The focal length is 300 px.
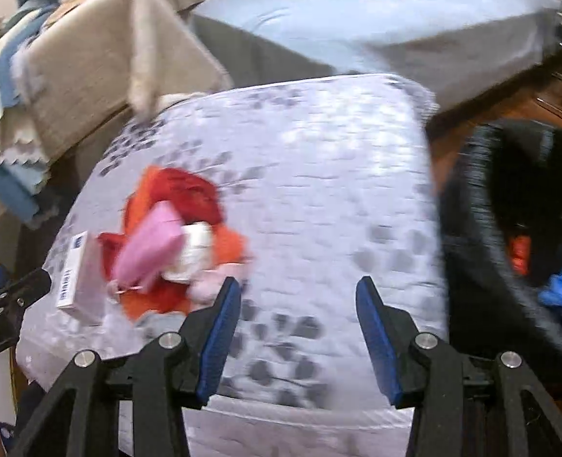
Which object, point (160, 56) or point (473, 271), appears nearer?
point (473, 271)

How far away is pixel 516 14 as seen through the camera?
68.1 cm

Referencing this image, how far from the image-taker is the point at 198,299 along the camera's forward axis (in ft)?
0.796

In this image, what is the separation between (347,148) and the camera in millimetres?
351

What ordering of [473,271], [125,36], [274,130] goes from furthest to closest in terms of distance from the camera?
[125,36] → [274,130] → [473,271]

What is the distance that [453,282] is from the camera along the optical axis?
0.236m

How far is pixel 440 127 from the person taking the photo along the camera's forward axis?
0.952 metres

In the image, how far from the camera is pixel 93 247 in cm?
32.2

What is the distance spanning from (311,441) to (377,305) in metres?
0.169

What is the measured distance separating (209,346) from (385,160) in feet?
0.987

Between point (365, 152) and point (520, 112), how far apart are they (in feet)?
3.984

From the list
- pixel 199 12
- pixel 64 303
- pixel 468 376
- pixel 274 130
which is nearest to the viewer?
pixel 468 376

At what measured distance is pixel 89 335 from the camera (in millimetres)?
296

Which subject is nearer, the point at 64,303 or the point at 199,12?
the point at 64,303

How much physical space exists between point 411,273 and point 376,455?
0.160 meters

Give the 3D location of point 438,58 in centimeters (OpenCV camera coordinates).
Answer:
(46.3, -50.5, 69.1)

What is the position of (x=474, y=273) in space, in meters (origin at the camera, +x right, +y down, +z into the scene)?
(0.161, 0.040, 0.210)

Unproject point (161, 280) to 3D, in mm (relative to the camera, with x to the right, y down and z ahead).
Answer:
(-112, 49, 262)

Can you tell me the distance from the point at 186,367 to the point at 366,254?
0.223 metres

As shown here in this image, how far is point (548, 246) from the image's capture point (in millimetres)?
315

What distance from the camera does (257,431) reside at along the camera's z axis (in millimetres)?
204

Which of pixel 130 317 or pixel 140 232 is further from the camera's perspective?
pixel 130 317

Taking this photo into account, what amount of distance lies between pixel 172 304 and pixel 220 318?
0.640ft
